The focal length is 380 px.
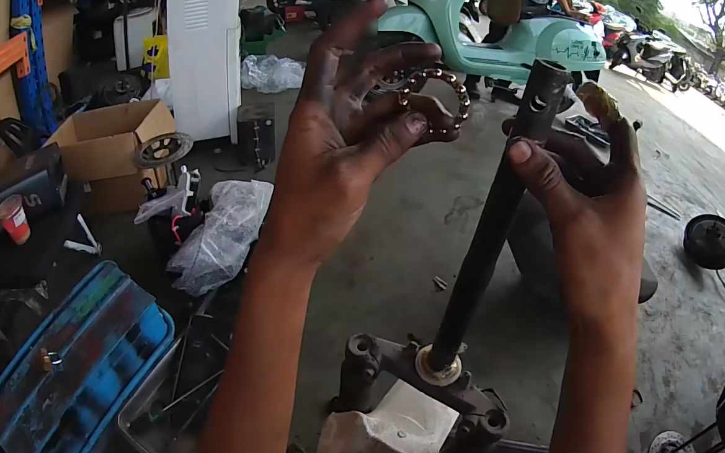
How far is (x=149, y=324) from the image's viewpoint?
75.9 centimetres

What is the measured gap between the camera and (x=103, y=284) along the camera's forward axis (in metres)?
0.761

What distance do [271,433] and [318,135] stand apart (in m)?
0.225

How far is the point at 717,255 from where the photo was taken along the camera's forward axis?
121.3 centimetres

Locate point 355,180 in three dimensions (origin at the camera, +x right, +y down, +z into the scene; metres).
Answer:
(-0.004, -0.025, 0.205)

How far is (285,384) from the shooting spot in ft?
0.887

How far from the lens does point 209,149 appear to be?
46.09 inches

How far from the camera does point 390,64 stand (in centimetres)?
23.7

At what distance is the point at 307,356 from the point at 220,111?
1.071 m

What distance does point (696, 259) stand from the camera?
53.88 inches

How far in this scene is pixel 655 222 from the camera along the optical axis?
1.597m

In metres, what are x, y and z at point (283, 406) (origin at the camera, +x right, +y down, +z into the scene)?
(-0.067, 0.139, 0.274)

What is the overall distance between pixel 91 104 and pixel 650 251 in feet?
10.367

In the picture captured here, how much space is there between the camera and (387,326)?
3.317 ft

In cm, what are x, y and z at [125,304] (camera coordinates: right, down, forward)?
(-54.0, 15.3, 72.6)
